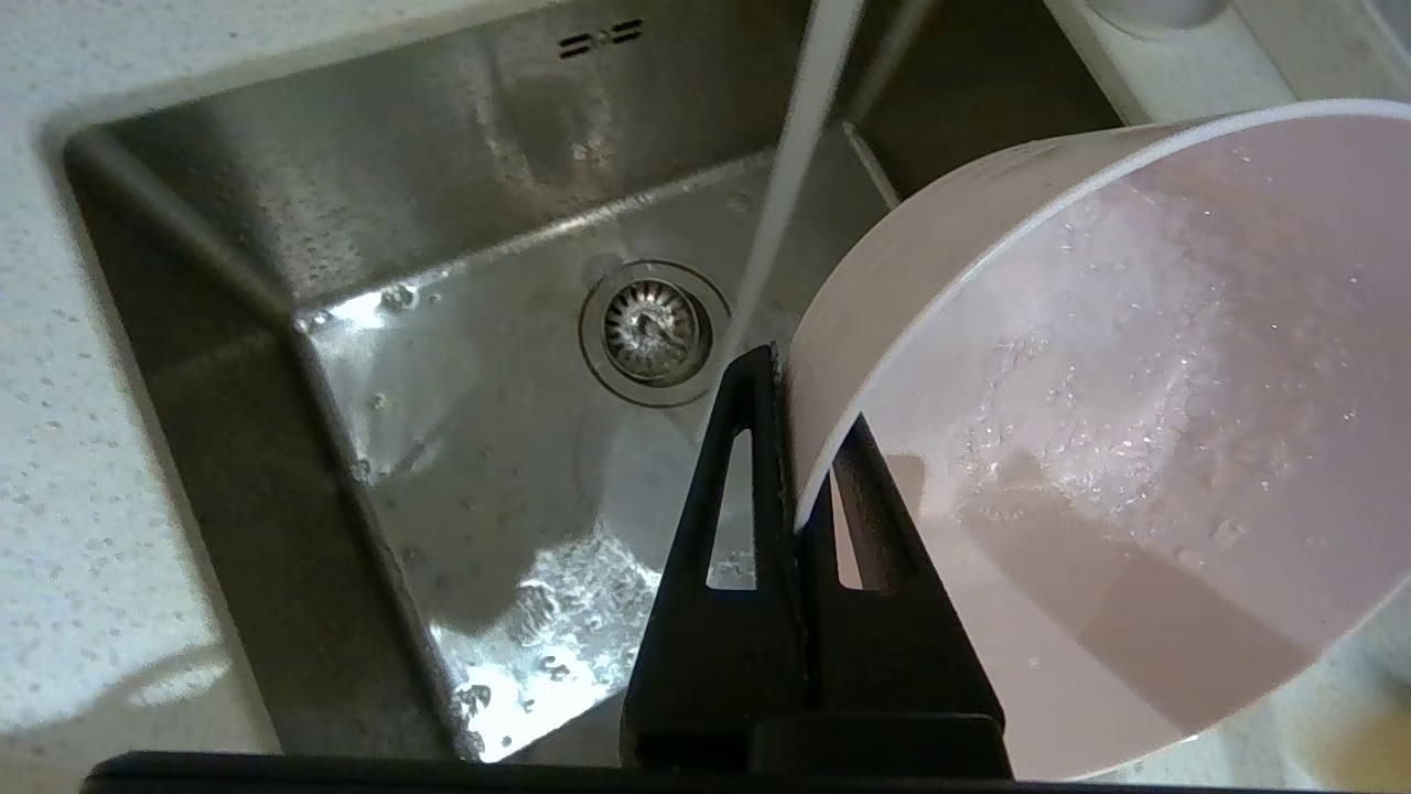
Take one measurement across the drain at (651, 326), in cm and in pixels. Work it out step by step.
True span ≈ 11.4 cm
Edges: (629, 399), (671, 262)
Apparent span = √((671 - 629)² + (399 - 262)²) = 143 px
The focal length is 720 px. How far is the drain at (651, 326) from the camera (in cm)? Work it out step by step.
Distance from the camera = focal length · true span / apparent span = 720 · 11.4 / 143 = 57.4 cm
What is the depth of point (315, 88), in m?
0.336
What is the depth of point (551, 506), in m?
0.505
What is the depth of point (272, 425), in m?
0.401
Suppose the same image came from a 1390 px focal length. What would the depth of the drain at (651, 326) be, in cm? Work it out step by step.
Distance from the camera = focal length · true span / apparent span = 1390 · 11.4 / 143 = 110.8 cm
